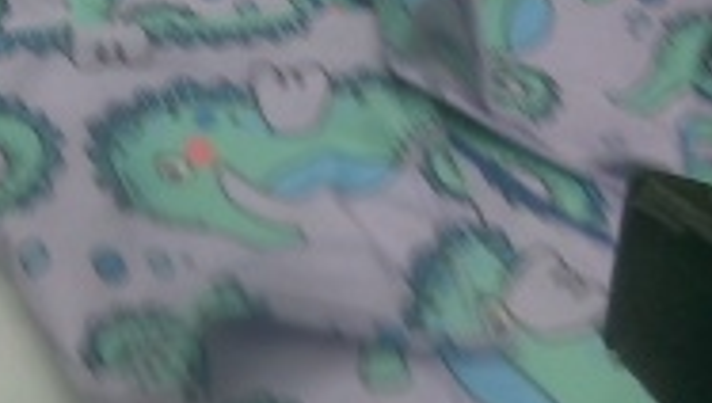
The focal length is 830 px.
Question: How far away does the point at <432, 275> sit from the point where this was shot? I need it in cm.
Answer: 20.9 cm.

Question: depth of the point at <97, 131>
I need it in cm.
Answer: 20.5 cm.

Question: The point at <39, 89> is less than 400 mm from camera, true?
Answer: Yes.

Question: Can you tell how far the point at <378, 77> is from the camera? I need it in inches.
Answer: 9.7 in.

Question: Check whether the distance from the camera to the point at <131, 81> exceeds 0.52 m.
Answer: No.

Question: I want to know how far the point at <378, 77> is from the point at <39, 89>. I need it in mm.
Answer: 98 mm.

